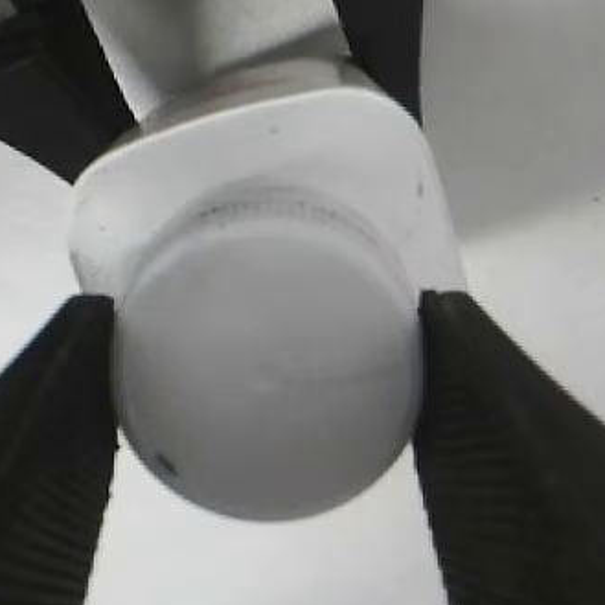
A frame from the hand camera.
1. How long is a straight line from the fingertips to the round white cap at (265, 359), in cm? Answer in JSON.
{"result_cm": 1.7}
